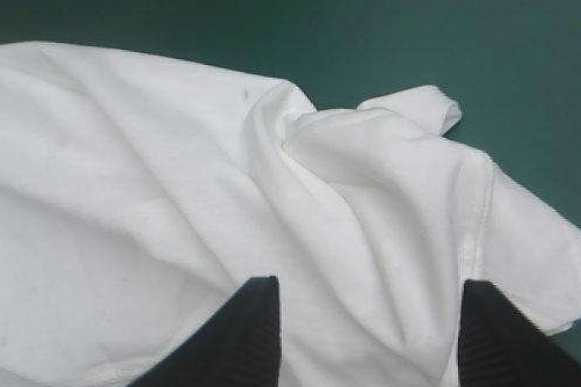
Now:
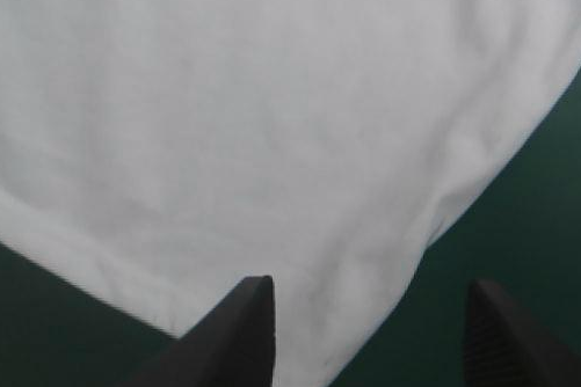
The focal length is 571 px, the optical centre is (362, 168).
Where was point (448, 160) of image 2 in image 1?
out of view
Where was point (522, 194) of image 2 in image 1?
out of view
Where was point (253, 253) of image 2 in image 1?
out of view
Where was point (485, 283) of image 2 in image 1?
on the gripper
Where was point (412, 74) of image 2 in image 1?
out of view
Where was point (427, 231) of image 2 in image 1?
out of view
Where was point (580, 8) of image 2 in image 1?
out of view
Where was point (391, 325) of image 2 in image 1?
out of view
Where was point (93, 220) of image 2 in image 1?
out of view
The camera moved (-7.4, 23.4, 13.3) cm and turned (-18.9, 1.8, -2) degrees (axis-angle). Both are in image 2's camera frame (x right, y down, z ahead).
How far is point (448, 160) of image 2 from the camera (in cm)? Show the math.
In image 1: out of view, so can't triangulate
Depth by eye ~ 21.2 cm
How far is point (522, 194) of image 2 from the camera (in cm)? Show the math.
In image 1: out of view, so can't triangulate
Depth by eye ~ 21.9 cm
